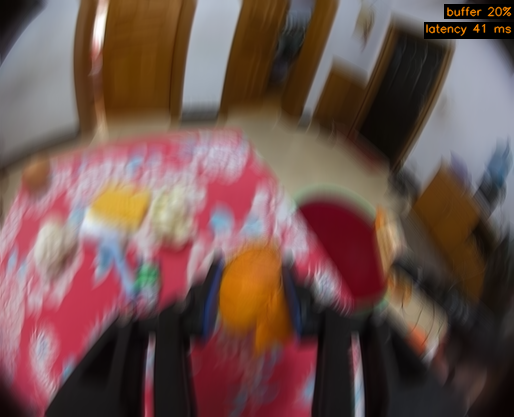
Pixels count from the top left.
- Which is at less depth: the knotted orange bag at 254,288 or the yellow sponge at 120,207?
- the knotted orange bag
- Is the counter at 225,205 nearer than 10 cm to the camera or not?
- no
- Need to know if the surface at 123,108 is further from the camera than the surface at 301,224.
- yes
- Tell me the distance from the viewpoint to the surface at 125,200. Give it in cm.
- 22.0 cm
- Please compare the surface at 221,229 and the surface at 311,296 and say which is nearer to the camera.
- the surface at 311,296
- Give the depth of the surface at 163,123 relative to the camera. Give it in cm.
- 155.2 cm
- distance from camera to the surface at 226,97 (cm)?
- 158.6 cm
